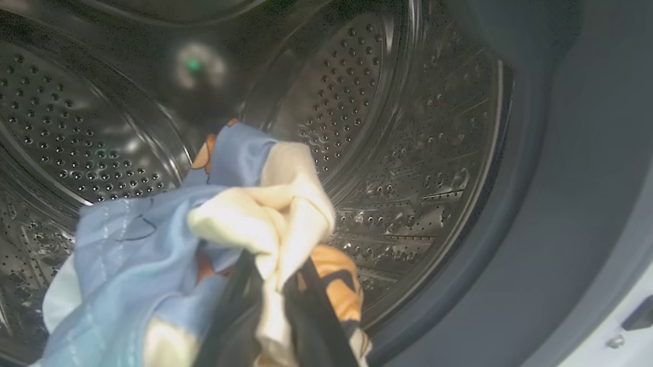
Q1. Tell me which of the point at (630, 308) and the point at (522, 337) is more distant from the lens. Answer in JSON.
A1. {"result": "point at (522, 337)"}

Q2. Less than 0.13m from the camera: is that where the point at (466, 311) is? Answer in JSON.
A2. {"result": false}

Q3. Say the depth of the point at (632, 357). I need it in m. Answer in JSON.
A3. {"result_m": 0.174}

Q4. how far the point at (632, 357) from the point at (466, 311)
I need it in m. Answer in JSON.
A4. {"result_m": 0.073}

